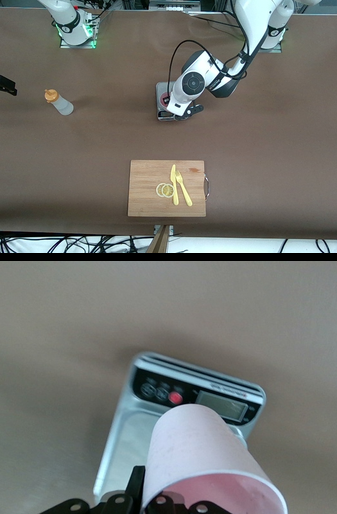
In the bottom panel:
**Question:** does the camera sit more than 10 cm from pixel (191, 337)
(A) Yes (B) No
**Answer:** A

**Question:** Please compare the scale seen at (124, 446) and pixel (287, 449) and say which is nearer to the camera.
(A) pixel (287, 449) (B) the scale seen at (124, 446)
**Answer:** B

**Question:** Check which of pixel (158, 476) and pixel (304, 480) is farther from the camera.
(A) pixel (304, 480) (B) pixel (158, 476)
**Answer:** A

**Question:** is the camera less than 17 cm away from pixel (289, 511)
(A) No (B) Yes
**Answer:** A

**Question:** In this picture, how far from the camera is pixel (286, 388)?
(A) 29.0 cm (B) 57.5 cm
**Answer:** A

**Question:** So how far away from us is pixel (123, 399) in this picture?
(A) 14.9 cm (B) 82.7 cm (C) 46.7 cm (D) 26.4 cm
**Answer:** D

